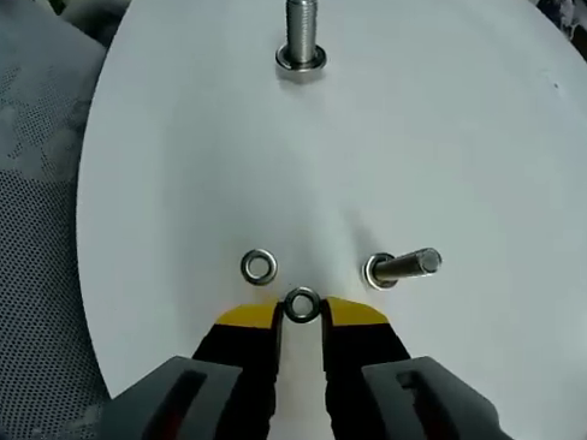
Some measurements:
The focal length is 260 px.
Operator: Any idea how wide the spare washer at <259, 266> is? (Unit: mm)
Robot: 19 millimetres.
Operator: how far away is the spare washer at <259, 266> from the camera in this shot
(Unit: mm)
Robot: 131 millimetres.
